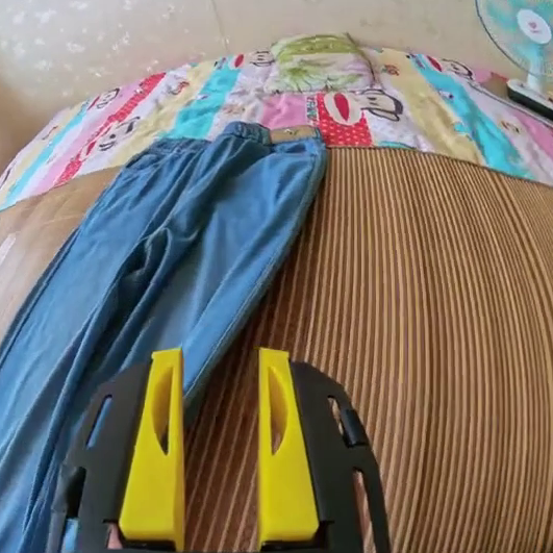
> Work out how far the ribbed brown mat at <467, 350> is from the camera's viewpoint. Report lengths in mm. Number only.
284
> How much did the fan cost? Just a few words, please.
Can't tell from the photo.
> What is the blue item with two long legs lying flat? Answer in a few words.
A pair of jeans.
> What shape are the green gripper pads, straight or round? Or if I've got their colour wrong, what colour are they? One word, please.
Yellow
